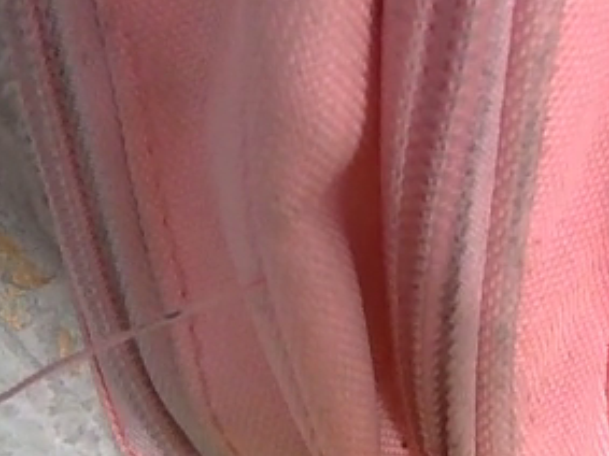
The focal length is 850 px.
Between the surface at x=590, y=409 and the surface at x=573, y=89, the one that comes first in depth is the surface at x=573, y=89.
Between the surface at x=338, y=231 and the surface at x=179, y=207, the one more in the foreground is the surface at x=338, y=231.
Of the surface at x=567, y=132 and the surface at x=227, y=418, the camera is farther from the surface at x=227, y=418.
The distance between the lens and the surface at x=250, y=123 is 71 mm.
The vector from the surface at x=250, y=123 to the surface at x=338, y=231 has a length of 12 mm.
